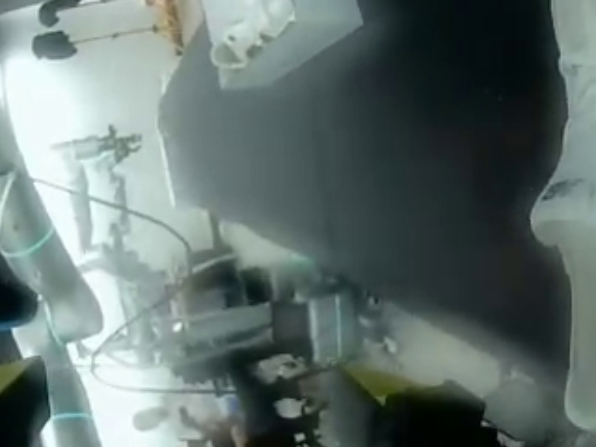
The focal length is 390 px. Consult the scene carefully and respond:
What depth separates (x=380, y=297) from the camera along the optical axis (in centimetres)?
59.5

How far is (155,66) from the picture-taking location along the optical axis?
4.29 metres

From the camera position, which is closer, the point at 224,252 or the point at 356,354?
the point at 356,354

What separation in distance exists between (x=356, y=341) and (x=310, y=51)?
1.89 m

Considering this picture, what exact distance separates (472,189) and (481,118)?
0.242ft

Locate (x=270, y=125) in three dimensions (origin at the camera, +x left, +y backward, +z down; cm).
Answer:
(5.5, -84.6, -21.3)

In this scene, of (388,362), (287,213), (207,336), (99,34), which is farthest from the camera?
(99,34)

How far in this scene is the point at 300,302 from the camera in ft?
6.86

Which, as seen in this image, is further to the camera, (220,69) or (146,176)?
(146,176)

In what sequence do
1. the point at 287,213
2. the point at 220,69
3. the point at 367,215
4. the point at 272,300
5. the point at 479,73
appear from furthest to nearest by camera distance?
1. the point at 272,300
2. the point at 287,213
3. the point at 220,69
4. the point at 367,215
5. the point at 479,73

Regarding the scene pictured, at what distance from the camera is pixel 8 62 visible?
352.6cm

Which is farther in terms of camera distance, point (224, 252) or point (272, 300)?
point (224, 252)

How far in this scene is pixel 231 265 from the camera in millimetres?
4579

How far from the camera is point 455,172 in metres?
0.40

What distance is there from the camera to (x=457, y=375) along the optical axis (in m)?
1.48

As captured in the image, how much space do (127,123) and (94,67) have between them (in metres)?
0.83

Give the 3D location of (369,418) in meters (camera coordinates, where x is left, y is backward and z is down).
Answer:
(-0.020, -0.089, 0.047)

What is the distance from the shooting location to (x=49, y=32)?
3.54m

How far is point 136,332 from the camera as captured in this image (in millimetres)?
1845

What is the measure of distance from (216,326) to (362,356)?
2.876 feet

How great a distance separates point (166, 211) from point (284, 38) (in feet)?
14.01

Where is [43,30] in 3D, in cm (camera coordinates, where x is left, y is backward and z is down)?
(293.8, -364.2, -243.1)

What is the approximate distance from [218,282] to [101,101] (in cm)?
255.3
